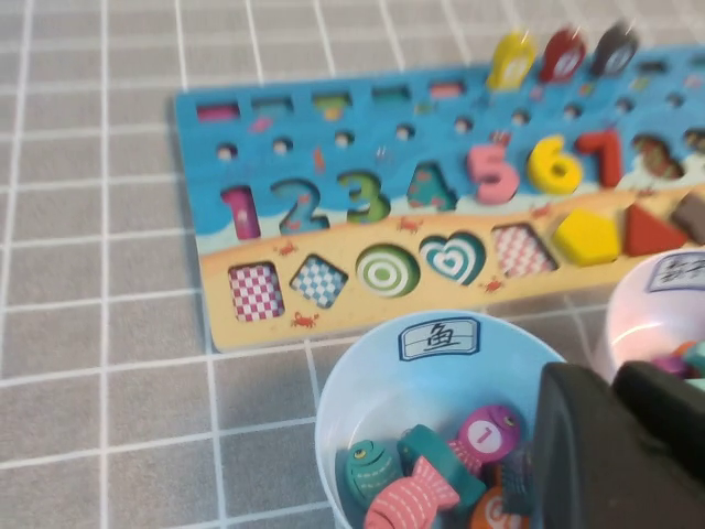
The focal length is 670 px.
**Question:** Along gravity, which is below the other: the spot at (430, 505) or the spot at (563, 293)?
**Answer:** the spot at (563, 293)

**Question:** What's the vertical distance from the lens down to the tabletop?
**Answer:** 29.8 centimetres

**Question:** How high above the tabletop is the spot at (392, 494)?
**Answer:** 2.8 centimetres

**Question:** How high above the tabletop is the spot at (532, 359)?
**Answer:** 3.9 centimetres

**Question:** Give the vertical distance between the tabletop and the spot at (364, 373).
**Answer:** 2.6 centimetres

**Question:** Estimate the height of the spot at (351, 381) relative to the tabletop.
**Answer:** 3.1 centimetres

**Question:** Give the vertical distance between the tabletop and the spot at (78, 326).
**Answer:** 0.0 centimetres

